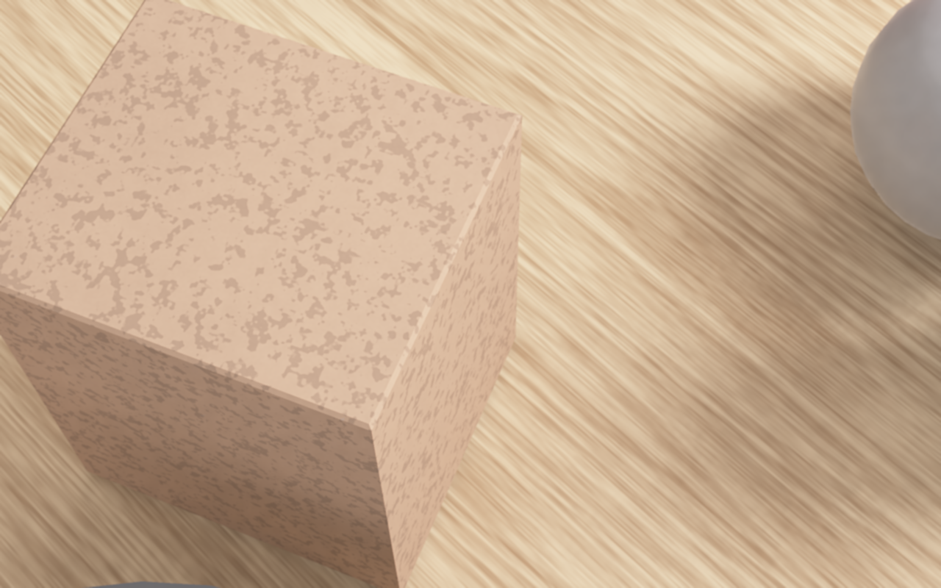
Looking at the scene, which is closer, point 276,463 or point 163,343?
point 163,343

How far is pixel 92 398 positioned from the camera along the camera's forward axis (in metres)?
0.305

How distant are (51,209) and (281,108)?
0.156 ft

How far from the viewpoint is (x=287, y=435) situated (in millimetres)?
277

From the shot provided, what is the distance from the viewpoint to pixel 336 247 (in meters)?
0.274

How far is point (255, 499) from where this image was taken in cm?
32.0

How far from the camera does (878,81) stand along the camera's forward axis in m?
0.352

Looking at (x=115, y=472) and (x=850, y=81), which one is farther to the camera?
(x=850, y=81)

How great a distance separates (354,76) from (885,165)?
136 mm

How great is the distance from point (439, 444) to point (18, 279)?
9.8 cm

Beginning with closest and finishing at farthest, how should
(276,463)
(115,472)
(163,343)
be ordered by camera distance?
(163,343), (276,463), (115,472)

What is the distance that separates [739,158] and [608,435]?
89 mm

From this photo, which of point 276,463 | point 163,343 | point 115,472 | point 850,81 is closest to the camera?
point 163,343

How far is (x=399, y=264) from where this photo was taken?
10.71 inches

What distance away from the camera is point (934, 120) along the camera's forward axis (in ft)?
1.110

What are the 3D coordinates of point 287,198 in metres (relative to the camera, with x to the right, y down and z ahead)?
(-0.034, -0.018, 0.279)

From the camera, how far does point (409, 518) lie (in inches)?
12.54

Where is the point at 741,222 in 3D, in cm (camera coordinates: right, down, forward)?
(7.0, -1.9, 38.8)

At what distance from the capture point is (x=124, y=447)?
1.072 ft

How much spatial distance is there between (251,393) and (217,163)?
0.154ft

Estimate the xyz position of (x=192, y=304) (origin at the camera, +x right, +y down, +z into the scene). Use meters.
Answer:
(-0.050, 0.002, 0.269)

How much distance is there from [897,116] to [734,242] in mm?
57
